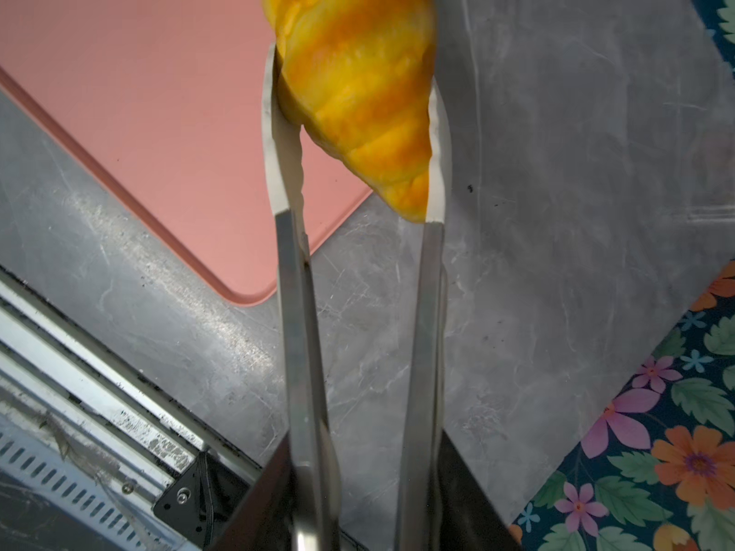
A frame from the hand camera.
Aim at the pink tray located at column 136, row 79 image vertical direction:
up
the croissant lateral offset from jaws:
left by 0.2 centimetres
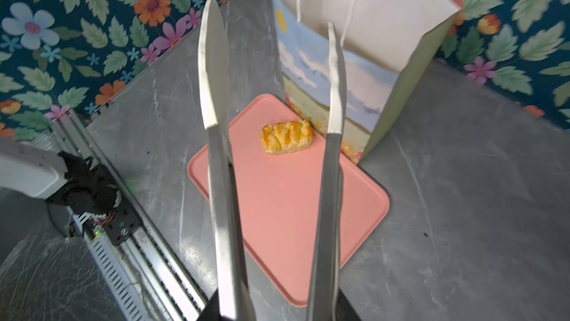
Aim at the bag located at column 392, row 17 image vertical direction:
up
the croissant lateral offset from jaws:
right by 2.4 centimetres
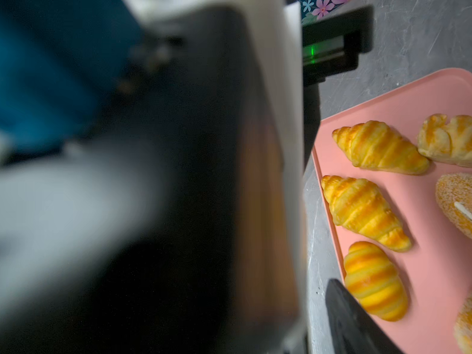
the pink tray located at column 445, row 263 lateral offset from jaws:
right by 24.6 centimetres
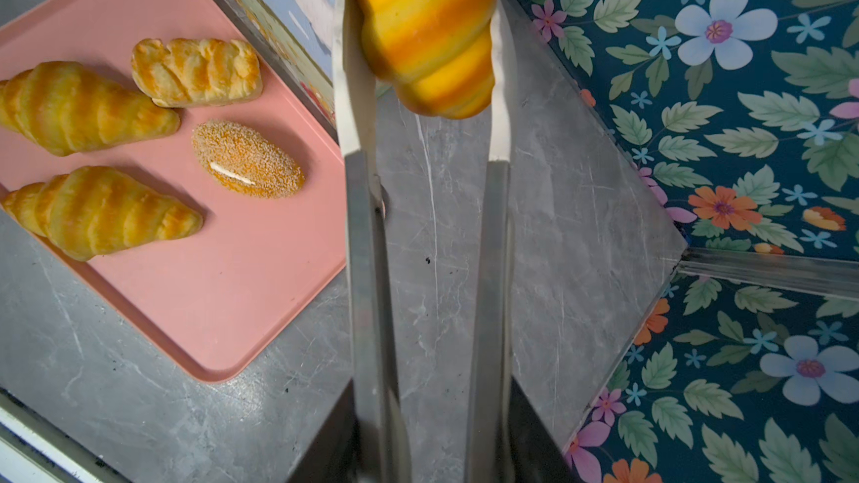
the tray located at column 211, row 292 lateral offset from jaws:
left by 23.7 centimetres
